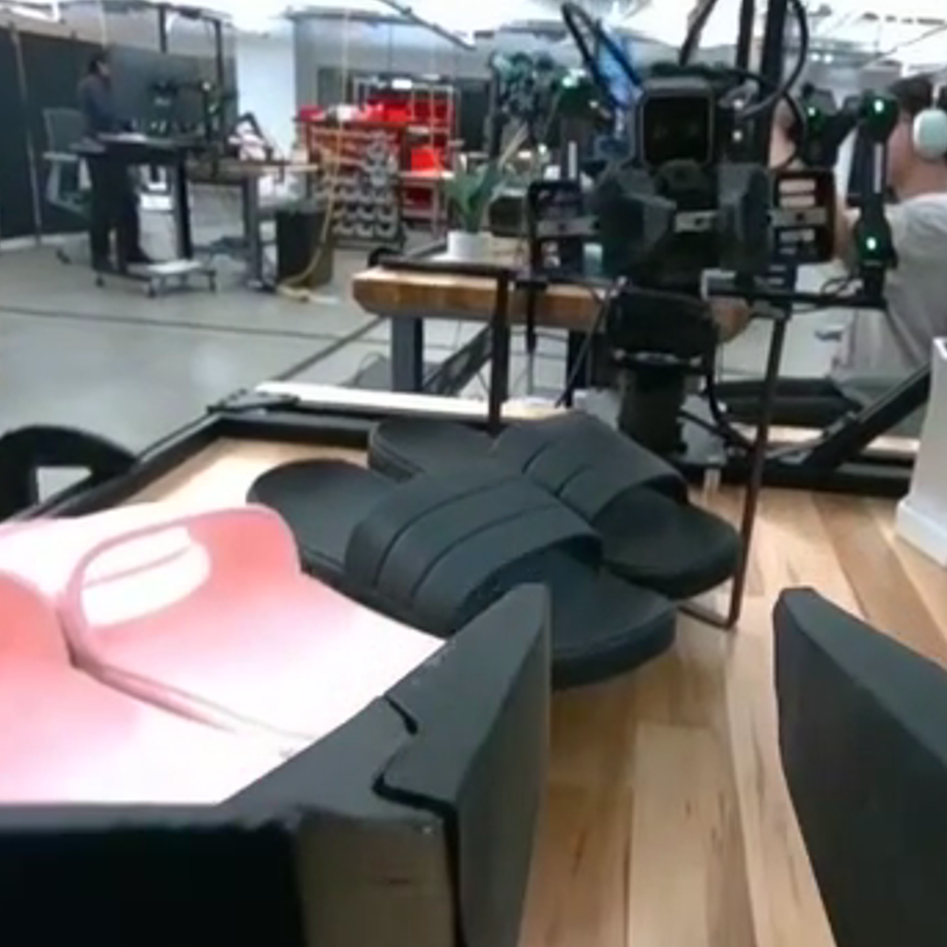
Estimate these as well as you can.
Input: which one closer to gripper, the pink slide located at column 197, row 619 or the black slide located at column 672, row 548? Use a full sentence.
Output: The hand is nearer to either the pink slide located at column 197, row 619 or the black slide located at column 672, row 548, and that one is the pink slide.
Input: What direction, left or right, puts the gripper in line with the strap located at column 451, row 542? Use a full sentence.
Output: For alignment with the strap located at column 451, row 542, the direction of travel is left.
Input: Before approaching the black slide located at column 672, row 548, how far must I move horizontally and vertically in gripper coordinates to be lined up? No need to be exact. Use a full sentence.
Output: The gripper should go 3 centimeters to the right and 13 centimeters down.
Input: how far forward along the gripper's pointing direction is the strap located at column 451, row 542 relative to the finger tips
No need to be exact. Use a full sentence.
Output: Along the gripper's pointing direction, the strap located at column 451, row 542 lies ahead of the fingertips by 24 centimeters.
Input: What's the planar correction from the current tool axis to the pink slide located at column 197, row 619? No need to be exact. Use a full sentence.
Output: Move the gripper 16 centimeters to the left and 11 centimeters down.
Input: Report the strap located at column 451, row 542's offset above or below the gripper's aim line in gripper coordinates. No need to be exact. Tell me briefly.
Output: Shift 10 centimeters down.
